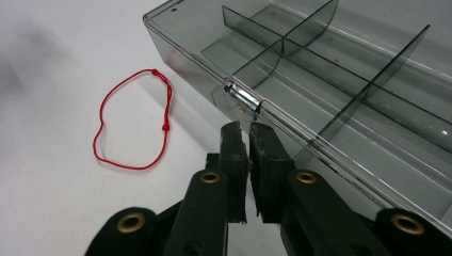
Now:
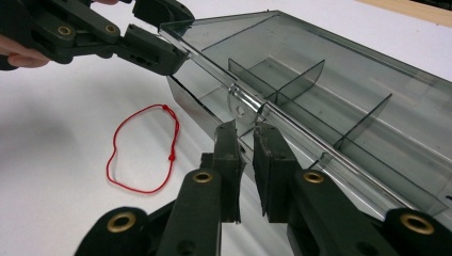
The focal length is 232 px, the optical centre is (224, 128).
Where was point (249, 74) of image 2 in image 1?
[250, 22]
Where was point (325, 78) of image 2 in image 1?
[340, 18]
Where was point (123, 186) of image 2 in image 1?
[113, 163]
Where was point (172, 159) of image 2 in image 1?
[166, 129]
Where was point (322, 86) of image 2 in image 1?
[337, 29]
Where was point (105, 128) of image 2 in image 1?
[89, 101]
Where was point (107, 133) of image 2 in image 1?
[92, 107]
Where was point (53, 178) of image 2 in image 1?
[37, 161]
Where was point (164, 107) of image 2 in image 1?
[154, 71]
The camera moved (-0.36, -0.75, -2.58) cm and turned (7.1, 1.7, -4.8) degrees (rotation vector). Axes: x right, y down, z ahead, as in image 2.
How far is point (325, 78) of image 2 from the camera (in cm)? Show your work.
In image 1: (340, 18)
Lens distortion: small
Corrected for the turn = (340, 18) rotated by (-7.1, -1.7, 4.8) degrees = (334, 62)
Shift in y = 62 - 78 = -16 px
Pixels from centre = 62 - 128 = -66 px
Depth = (focal length * move down - pixels from centre * move ahead) / shift = (232 * (-0.75) - (-66) * (-2.58)) / (-16) = (-174 - 170.28) / (-16) = -344.28 / (-16) = 21.5 cm
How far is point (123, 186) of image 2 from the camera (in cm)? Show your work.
In image 1: (113, 163)
Lens distortion: small
Corrected for the turn = (113, 163) rotated by (-7.1, -1.7, 4.8) degrees = (98, 184)
Shift in x = 98 - 123 = -25 px
Pixels from centre = 98 - 224 = -126 px
Depth = (focal length * move right - pixels from centre * move ahead) / shift = (232 * (-0.36) - (-126) * (-2.58)) / (-25) = (-83.52 - 325.08) / (-25) = -408.6 / (-25) = 16.3 cm
